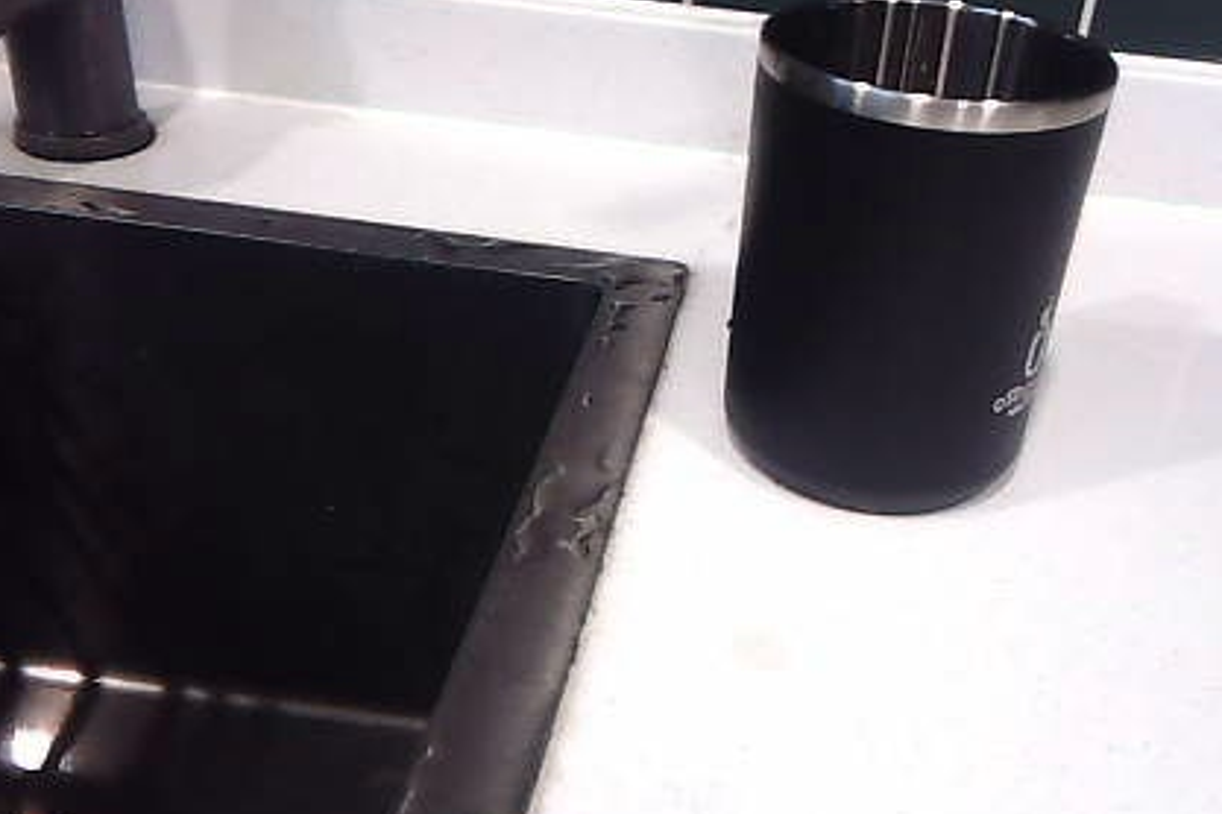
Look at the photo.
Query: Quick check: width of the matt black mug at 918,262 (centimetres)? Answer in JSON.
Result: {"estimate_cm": 7.9}
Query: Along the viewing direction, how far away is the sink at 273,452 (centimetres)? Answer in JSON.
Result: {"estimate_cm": 48.0}
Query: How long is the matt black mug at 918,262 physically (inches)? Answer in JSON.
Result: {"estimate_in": 5.3}
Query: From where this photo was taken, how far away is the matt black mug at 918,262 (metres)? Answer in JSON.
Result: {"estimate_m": 0.303}
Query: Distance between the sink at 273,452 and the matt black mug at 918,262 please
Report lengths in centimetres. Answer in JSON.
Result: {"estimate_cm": 27.3}
